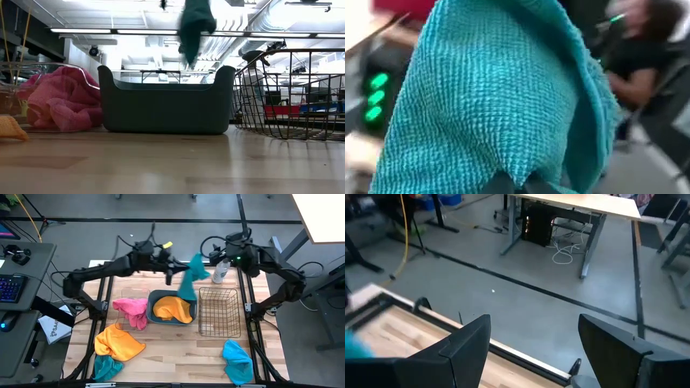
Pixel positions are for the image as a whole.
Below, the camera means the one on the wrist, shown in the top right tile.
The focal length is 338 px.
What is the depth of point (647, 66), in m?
2.022
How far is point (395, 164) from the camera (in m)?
0.113
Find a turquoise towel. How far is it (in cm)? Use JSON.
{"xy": [510, 163], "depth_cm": 10.0}
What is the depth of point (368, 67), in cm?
211.5
